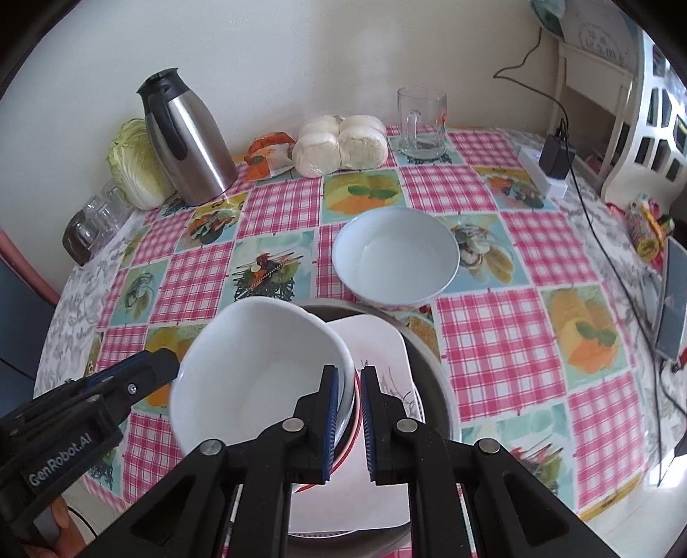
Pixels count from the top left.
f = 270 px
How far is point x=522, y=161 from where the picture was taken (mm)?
381

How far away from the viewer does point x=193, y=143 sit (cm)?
36.4

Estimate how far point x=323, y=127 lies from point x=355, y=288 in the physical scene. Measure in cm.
30.4

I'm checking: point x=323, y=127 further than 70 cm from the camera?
No.

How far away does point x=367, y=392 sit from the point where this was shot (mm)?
97

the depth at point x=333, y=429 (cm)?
7.9

